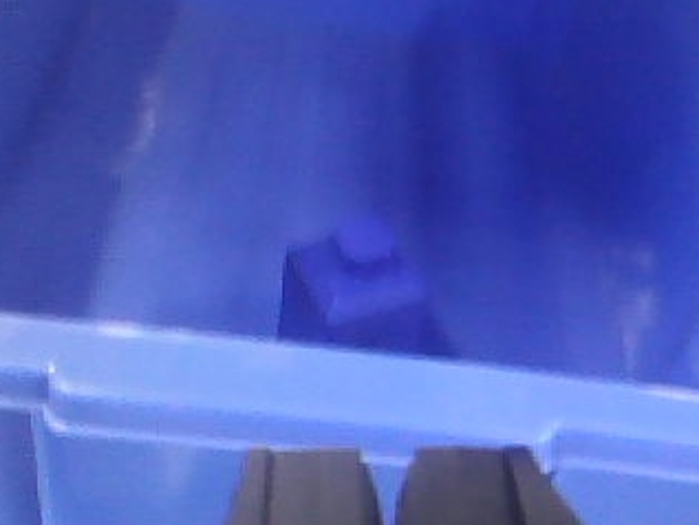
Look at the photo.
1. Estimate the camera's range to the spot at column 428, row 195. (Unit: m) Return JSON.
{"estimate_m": 0.593}
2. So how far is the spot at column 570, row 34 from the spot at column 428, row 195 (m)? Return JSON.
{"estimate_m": 0.169}
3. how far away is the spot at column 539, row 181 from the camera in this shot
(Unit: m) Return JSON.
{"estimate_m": 0.612}
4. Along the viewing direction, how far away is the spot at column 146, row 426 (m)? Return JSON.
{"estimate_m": 0.265}
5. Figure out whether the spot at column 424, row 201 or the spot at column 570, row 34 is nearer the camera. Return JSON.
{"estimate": "spot at column 424, row 201"}
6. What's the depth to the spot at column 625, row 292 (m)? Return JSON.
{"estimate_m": 0.531}
